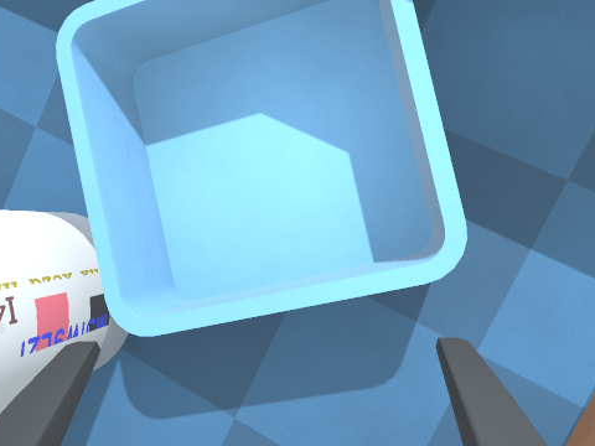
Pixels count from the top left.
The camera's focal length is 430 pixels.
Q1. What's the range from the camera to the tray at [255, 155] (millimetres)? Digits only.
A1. 145

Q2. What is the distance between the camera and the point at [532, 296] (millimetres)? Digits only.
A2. 130

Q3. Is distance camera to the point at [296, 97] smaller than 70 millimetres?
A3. no

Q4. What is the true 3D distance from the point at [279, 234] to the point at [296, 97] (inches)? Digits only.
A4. 1.8

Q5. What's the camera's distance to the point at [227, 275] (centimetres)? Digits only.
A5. 14.7

